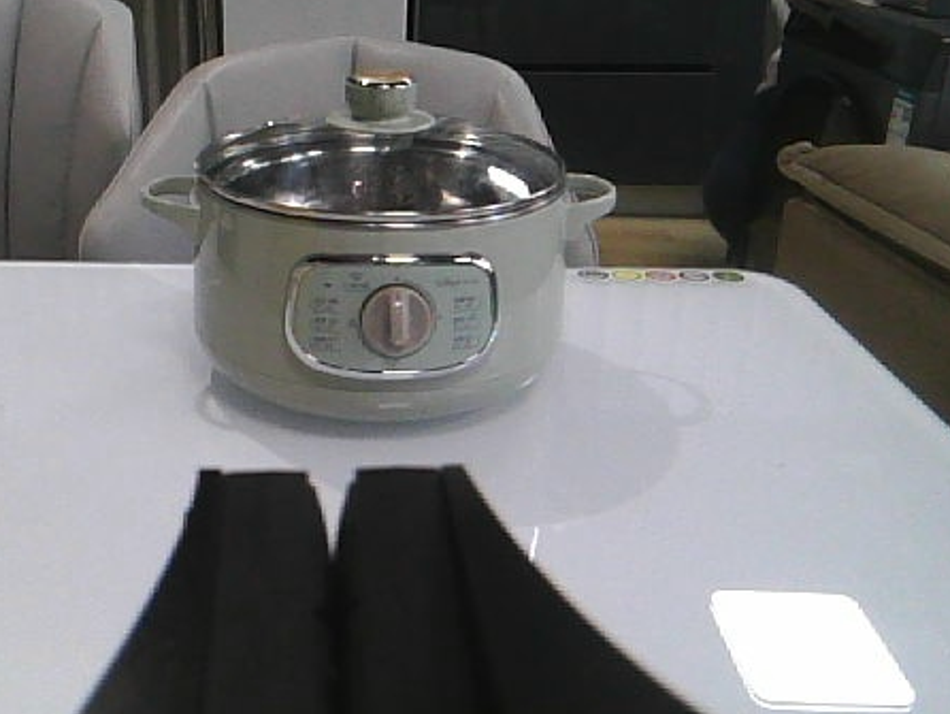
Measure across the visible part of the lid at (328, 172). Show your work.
Real size ≈ 22.7 cm
Edges: (199, 172), (563, 172)
Size in pixels = 563 − 199 = 364 px
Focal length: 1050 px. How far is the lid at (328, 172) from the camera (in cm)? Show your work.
Depth = focal length × real size / size in pixels = 1050 × 22.7 / 364 = 65.5 cm
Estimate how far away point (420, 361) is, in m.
0.588
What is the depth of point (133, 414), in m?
0.656
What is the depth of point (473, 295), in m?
0.587
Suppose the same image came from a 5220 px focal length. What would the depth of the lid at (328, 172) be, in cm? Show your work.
Depth = focal length × real size / size in pixels = 5220 × 22.7 / 364 = 325.5 cm
